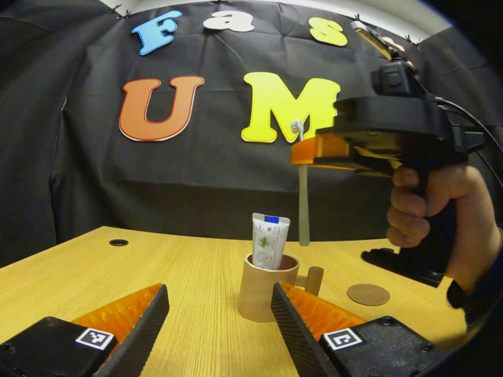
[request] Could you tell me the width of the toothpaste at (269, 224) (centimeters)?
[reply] 3.7 cm
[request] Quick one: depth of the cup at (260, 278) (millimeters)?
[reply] 230 mm
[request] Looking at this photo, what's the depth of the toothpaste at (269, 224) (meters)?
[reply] 0.230 m
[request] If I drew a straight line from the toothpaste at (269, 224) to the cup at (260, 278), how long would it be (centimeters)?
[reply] 7.2 cm
